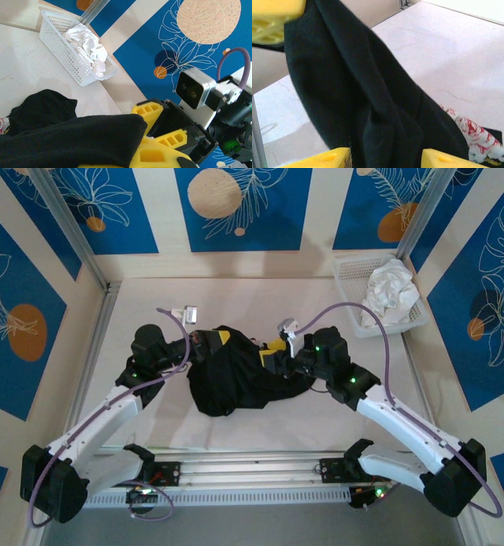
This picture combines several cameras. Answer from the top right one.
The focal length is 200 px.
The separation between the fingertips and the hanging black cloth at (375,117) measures 3 centimeters.
